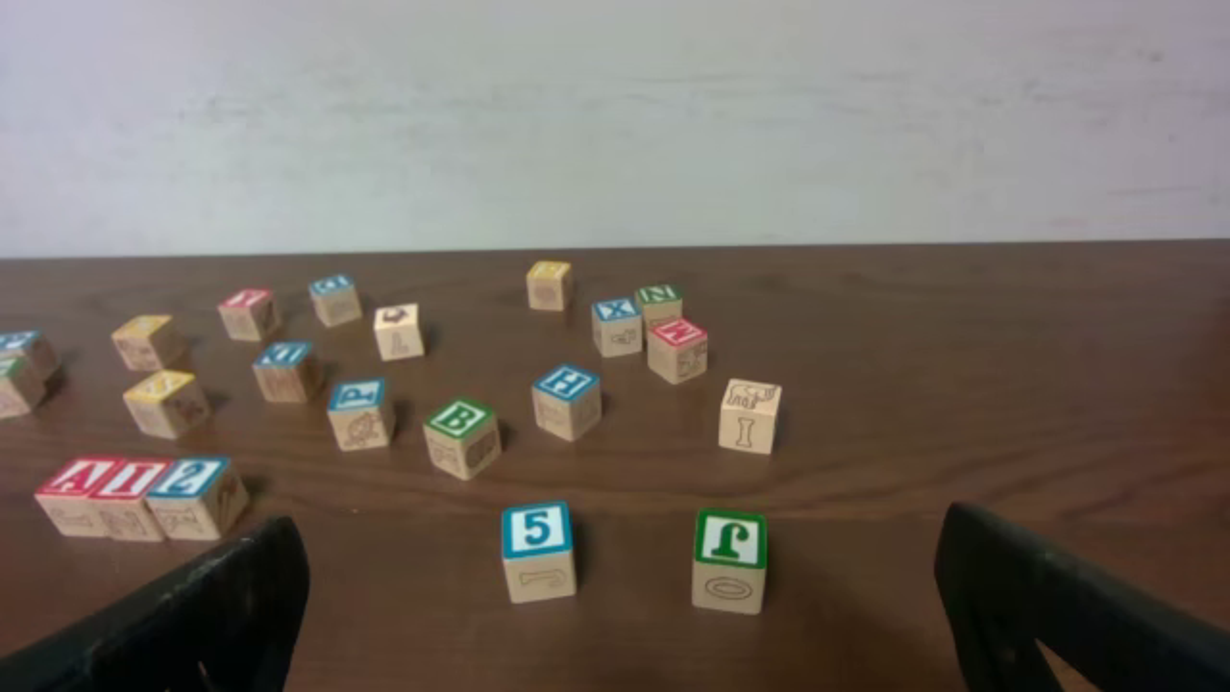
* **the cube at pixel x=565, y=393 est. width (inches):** 1.6
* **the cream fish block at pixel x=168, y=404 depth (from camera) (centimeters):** 38.0
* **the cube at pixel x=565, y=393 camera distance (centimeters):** 36.3
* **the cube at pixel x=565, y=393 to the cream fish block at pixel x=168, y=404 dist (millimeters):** 247
